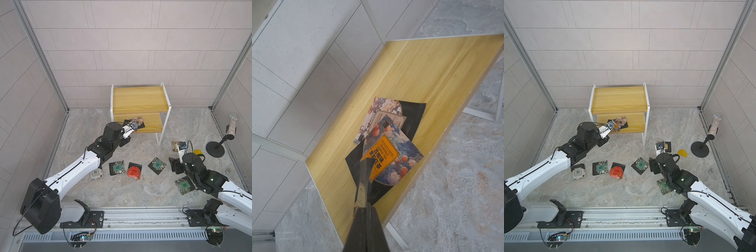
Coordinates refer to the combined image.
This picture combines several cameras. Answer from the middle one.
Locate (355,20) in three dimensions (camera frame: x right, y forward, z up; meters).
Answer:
(-0.068, 0.421, 0.289)

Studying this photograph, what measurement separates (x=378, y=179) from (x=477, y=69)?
0.155 metres

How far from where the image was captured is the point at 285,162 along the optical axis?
452 millimetres

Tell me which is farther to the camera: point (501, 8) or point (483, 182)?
point (501, 8)

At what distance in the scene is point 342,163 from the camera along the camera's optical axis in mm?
209

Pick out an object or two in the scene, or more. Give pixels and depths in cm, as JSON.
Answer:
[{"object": "orange-labelled tea bag", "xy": [387, 153], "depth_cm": 16.9}, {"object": "shelf", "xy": [433, 71], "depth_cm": 19.1}]

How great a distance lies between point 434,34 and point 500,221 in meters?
0.468

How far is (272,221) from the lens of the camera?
49.7cm

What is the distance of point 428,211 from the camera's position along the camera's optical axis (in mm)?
267

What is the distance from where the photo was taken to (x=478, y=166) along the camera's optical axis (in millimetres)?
261

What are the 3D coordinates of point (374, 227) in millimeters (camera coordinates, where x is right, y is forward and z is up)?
(-2, 69, -48)

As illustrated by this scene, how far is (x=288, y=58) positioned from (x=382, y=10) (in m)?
0.311

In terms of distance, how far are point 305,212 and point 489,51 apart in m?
0.561

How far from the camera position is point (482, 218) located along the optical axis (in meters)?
0.228

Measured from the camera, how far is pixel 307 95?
42.8cm

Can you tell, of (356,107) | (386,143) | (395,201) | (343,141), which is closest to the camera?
(395,201)

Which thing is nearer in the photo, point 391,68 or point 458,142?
point 391,68

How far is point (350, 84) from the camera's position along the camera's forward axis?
1.597 feet
